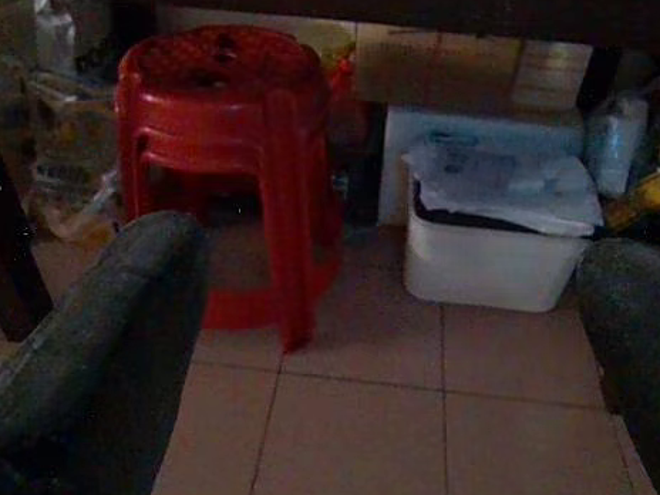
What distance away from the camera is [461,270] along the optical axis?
1.032 metres

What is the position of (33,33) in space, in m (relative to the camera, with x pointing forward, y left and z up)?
(1.099, 0.561, 0.407)

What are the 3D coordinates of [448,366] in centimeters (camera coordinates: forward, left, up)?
(100.9, -20.8, -20.6)

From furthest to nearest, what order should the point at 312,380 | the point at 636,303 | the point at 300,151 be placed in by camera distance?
the point at 312,380
the point at 300,151
the point at 636,303

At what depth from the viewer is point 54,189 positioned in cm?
113.3

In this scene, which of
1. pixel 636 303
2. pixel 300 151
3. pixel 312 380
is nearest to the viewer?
pixel 636 303

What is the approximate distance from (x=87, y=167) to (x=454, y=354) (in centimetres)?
75.4

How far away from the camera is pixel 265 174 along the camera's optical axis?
80.0cm

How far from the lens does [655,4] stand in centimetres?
50.5

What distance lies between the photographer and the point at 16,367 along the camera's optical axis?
0.212 ft

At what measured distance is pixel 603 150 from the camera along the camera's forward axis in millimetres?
1022

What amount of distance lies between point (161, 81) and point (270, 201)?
0.715 feet

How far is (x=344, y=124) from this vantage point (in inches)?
45.53

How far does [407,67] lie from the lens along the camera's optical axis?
104.6 centimetres

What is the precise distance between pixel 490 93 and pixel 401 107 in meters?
0.168

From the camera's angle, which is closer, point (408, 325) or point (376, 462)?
point (376, 462)

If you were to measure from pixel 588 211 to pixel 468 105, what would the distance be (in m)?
0.307

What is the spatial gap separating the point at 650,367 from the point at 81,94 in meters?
1.050

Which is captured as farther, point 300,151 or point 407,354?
point 407,354

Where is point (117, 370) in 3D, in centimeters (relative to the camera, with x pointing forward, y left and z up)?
(6.8, 2.4, -1.4)

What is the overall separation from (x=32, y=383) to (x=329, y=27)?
1112 millimetres

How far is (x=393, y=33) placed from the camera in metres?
1.005

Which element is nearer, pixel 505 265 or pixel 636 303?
pixel 636 303
